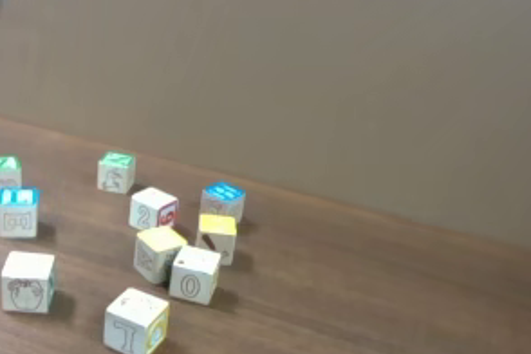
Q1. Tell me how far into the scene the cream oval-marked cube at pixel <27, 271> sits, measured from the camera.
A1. 385 mm

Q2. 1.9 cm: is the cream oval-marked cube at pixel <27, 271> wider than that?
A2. Yep

